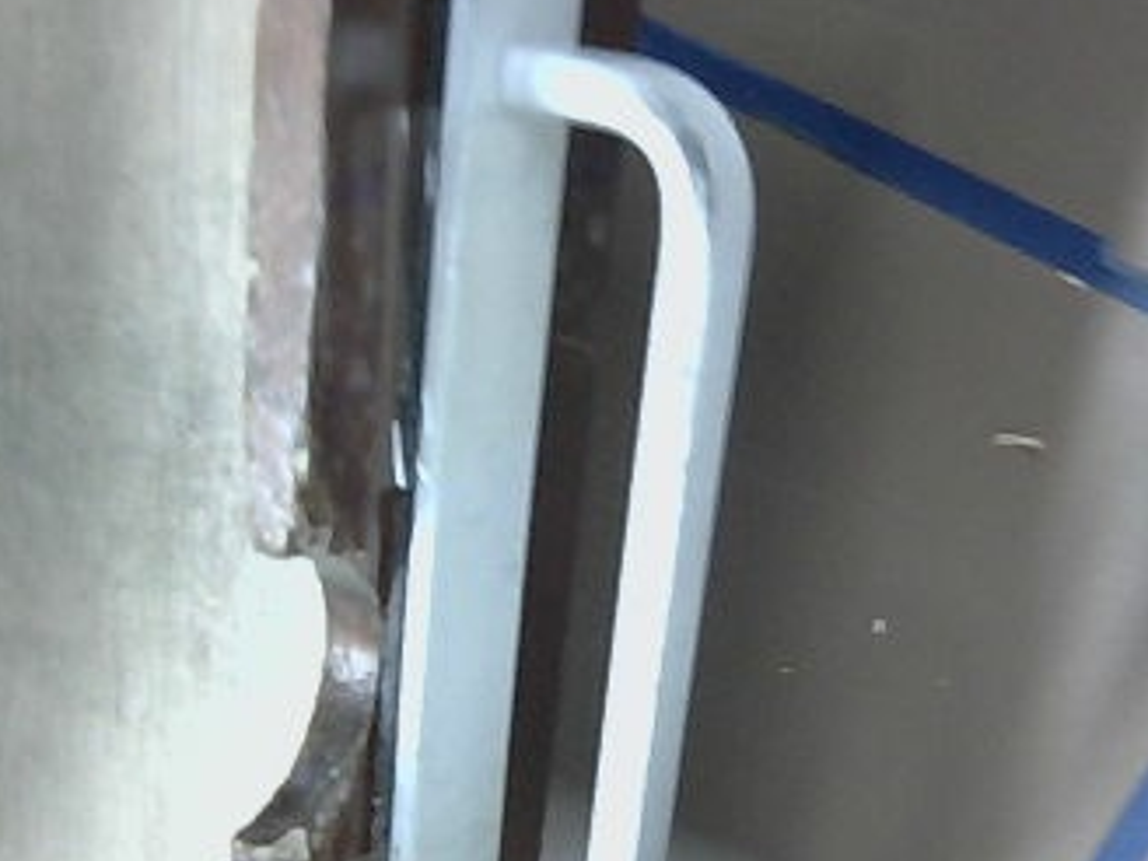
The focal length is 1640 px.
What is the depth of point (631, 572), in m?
0.21
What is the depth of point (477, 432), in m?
0.21
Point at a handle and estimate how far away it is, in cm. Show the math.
Position in the image: (519, 75)
Opposite edges: (410, 550), (706, 573)
Apparent size = √((706 - 410)² + (573 - 550)²) = 297 px
Physical size ≈ 3.8 cm
Depth = focal length × physical size / apparent size = 1640 × 3.8 / 297 = 21.0 cm
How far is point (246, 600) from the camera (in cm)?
27.8
